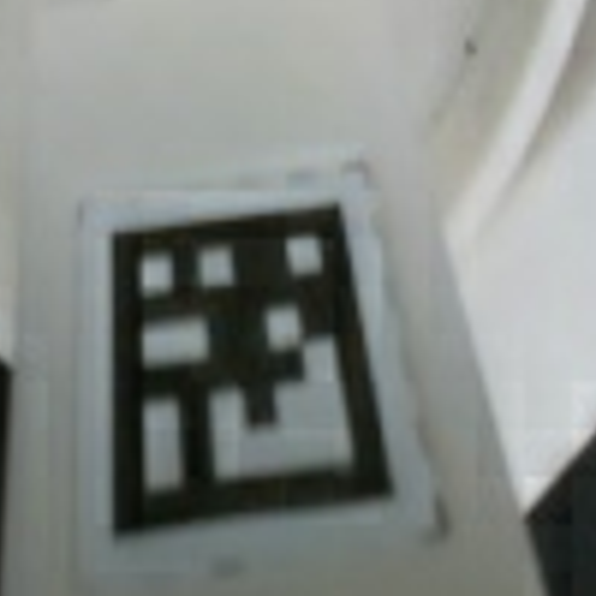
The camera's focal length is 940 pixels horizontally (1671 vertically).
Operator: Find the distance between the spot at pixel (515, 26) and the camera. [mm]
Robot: About 122 mm from the camera.
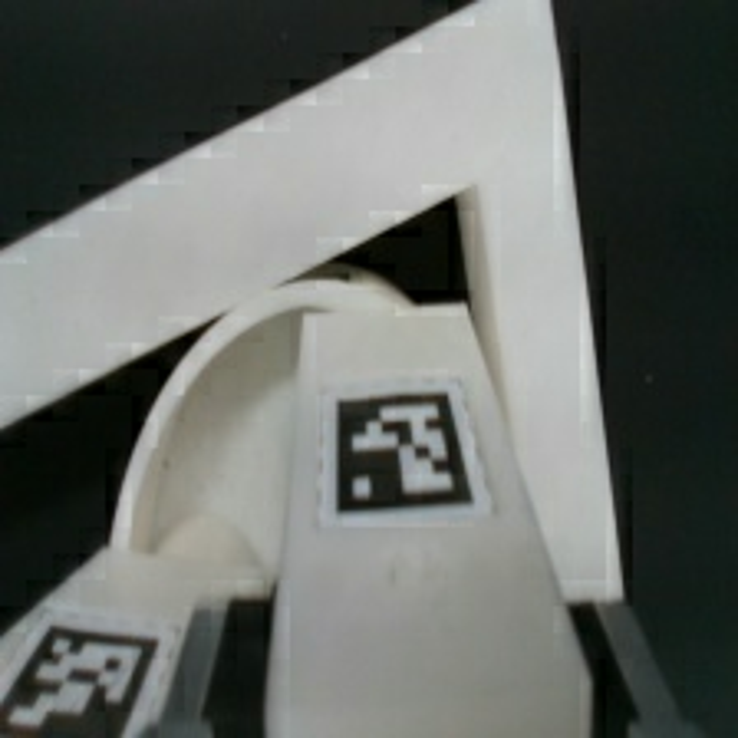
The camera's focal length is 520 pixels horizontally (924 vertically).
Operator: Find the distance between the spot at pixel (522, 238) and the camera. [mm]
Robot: About 115 mm from the camera.
